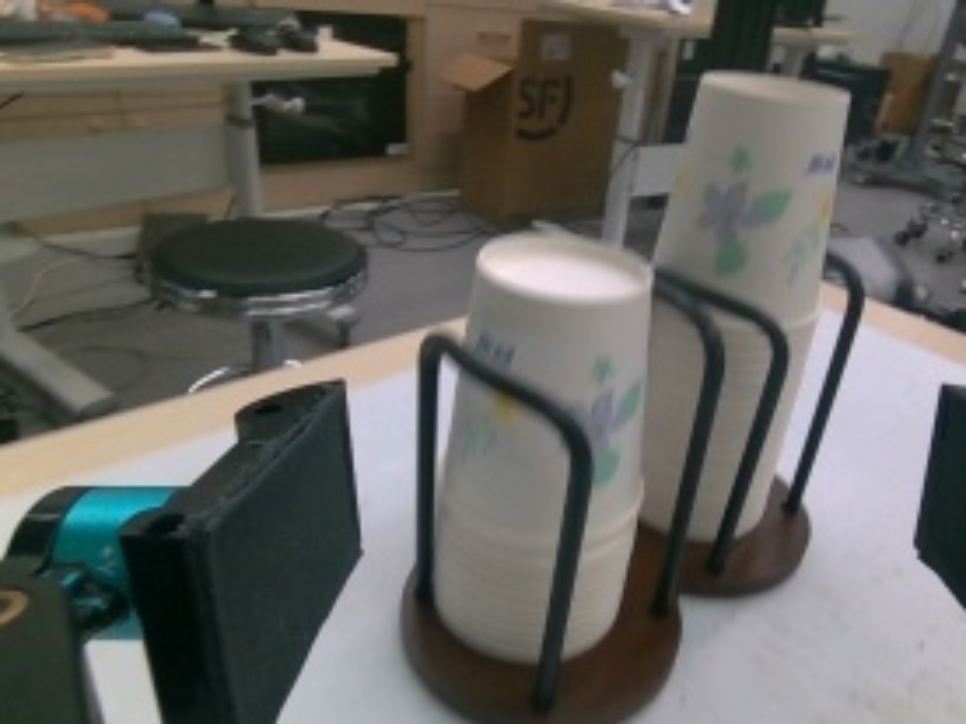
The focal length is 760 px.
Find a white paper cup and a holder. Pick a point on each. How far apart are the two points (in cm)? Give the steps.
White paper cup: pixel (743, 236), depth ≈ 26.9 cm
Holder: pixel (551, 697), depth ≈ 25.2 cm
Difference in the image plane ≈ 17.2 cm
Depth difference = 26.9 − 25.2 = 1.7 cm
Straight-line distance = √(difference in the image plane² + depth difference²) = √(17.2² + 1.7²) = 17.3 cm
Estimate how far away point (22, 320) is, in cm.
173.8
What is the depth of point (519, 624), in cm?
25.9
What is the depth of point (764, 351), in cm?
28.6
